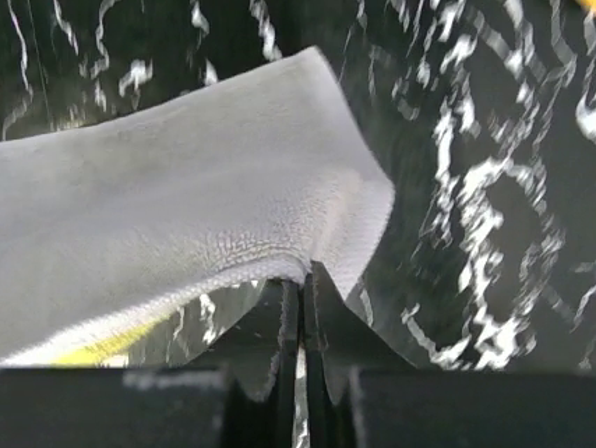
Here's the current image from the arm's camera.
Along the camera's viewing axis, point (425, 92) is 324 mm out.
Measured from the camera, the farther of point (448, 257) and point (380, 345) is point (448, 257).
The camera depth at point (52, 102) is 314 mm.
From the lens, point (316, 57) is about 314 mm away.
By my estimate, point (105, 38) is 306 mm from the camera.
Measured point to point, point (380, 345) and point (448, 257) are 280 mm apart.
Point (390, 136) sits 331 mm from the camera.
